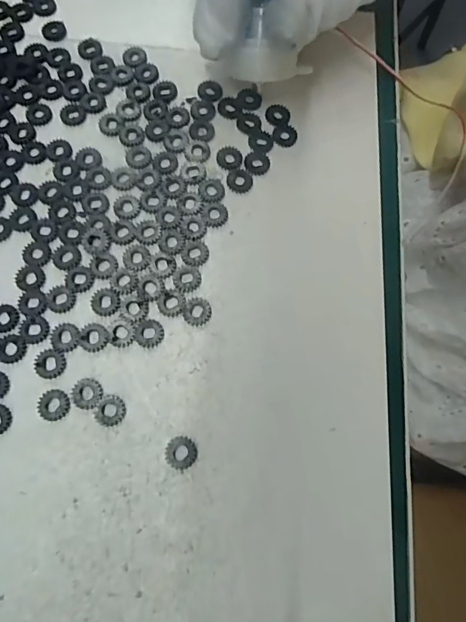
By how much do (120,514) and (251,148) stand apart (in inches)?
5.89

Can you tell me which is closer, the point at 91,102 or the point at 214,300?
the point at 214,300

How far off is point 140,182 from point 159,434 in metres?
0.100

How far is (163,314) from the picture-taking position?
6.53 inches

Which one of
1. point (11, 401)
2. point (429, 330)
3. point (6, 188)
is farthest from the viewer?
point (429, 330)

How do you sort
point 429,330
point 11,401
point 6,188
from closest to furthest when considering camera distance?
point 11,401 < point 6,188 < point 429,330

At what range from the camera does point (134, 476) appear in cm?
14.9

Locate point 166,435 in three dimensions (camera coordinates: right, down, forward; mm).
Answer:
(-23, 43, 152)

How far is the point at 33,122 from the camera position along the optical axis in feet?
0.606

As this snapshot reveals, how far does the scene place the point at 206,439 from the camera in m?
0.152

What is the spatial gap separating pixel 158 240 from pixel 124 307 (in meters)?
0.030

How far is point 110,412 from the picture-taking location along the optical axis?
0.505ft

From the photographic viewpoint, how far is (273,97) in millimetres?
197

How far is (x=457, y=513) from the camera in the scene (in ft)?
1.079

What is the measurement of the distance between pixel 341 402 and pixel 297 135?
0.375 feet

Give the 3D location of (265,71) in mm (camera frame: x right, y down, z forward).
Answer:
(13, -98, 180)

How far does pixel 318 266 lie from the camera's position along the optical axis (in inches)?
6.98

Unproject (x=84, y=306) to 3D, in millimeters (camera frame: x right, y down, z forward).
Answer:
(-56, -2, 164)

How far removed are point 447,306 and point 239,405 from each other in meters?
0.205

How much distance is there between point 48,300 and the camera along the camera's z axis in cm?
16.4

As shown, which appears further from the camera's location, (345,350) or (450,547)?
(450,547)

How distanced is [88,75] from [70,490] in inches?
6.77

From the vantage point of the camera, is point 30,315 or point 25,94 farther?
point 25,94
